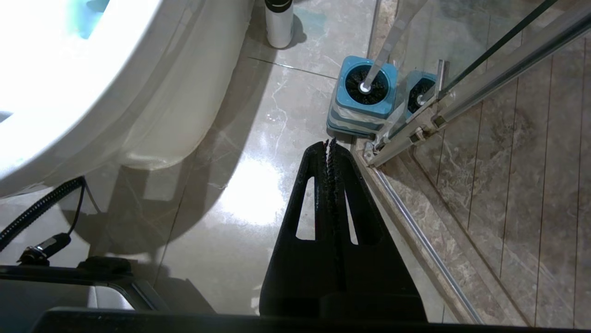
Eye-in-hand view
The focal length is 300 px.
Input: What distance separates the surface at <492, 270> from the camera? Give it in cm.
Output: 62.7
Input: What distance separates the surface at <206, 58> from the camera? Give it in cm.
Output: 54.9
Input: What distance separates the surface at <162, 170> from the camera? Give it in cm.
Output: 65.9
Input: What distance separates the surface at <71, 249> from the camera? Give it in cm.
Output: 61.8
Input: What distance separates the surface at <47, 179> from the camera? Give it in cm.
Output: 29.7
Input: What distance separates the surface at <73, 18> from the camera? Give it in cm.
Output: 46.5
